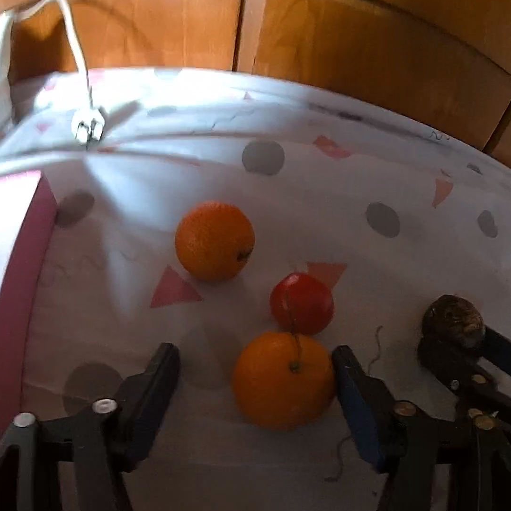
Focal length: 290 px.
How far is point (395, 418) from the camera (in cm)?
7.0
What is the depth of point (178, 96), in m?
0.27
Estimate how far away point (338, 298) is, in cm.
15.6
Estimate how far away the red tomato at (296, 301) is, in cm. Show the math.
Physical span ≈ 3.1 cm
Edge pixels: (274, 287), (329, 322)
Span in pixels = √((329 - 274)² + (322 - 287)²) = 65 px
Depth = focal length × physical span / span in pixels = 290 × 3.1 / 65 = 13.8 cm
